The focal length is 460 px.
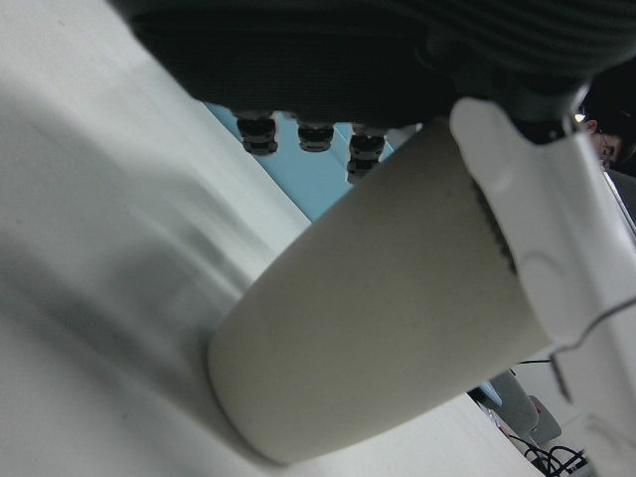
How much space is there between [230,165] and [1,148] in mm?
239

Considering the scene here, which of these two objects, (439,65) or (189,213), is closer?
(439,65)

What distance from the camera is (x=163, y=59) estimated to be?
8.4cm

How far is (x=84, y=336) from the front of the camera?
118 mm

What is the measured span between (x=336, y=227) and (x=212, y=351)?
65 millimetres

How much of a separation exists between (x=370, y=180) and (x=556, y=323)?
5.5 cm

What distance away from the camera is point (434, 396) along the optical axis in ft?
0.39

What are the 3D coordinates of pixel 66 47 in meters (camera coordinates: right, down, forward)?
(-0.136, -0.102, 0.246)

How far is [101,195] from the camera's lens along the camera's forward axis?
17.3cm

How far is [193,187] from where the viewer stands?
26.5cm

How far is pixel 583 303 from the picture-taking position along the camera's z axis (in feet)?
0.23

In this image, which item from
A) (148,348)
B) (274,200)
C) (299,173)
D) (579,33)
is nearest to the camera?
(579,33)

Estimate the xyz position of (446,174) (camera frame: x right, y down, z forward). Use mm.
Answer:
(27, -13, 99)

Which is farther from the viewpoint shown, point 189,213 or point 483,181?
point 189,213

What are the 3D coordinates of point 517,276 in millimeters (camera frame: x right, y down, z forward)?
(42, 9, 99)

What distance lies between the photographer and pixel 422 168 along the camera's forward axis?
10.3cm

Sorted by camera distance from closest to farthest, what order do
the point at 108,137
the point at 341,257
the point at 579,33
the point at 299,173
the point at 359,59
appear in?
the point at 579,33 < the point at 359,59 < the point at 341,257 < the point at 108,137 < the point at 299,173

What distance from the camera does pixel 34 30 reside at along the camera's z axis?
225 mm

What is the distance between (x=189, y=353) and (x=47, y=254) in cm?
5.3

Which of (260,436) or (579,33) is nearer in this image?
(579,33)

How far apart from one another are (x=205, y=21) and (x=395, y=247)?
2.40 inches

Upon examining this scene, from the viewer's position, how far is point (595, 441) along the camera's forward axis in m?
0.08
